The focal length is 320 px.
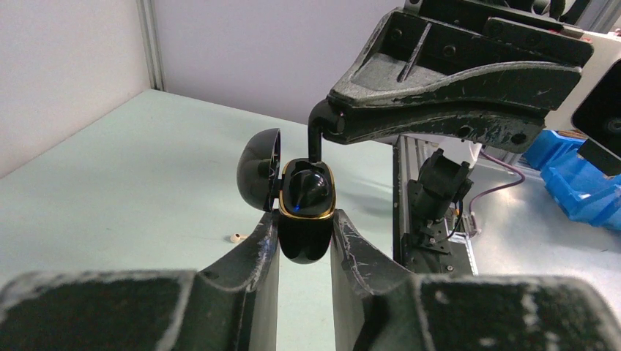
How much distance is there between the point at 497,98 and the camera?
0.527 feet

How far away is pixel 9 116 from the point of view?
1.812 feet

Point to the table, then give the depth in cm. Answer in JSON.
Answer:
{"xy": [110, 183], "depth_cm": 58.7}

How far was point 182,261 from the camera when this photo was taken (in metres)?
0.482

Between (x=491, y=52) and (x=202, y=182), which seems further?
(x=202, y=182)

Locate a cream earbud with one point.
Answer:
(236, 238)

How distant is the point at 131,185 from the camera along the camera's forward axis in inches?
23.23

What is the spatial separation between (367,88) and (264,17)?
0.743m

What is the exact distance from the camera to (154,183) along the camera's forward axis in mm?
602

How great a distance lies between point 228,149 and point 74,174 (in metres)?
0.295

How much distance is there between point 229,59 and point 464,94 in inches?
32.17

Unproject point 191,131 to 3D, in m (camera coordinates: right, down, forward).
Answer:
(-0.292, -0.108, 0.758)

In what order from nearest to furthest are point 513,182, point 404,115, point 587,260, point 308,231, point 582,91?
point 308,231
point 404,115
point 582,91
point 587,260
point 513,182

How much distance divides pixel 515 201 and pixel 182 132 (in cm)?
80.4

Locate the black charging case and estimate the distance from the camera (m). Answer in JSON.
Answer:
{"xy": [306, 235], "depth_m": 0.107}

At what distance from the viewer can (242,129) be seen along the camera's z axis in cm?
79.7

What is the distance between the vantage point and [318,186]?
0.400ft

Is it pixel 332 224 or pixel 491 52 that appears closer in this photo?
pixel 332 224

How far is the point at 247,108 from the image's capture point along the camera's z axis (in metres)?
0.938

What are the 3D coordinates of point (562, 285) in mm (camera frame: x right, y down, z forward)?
(30, 13, 38)
